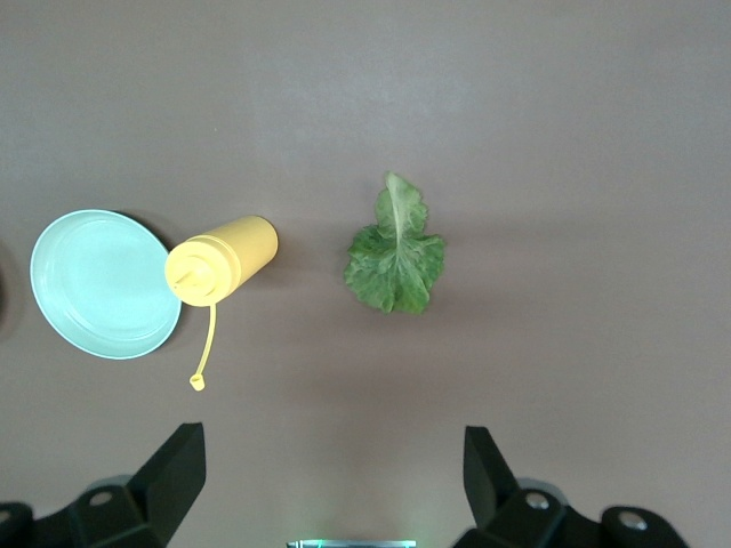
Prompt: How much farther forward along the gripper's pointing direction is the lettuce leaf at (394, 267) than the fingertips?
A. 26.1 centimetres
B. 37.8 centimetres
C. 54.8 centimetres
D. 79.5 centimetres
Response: B.

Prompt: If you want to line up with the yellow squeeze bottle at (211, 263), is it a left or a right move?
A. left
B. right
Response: A.

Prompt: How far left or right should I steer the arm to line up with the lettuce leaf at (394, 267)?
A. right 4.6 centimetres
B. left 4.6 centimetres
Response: A.

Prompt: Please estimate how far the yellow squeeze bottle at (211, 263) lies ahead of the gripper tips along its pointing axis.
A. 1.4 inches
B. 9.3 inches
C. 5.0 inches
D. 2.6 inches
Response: B.

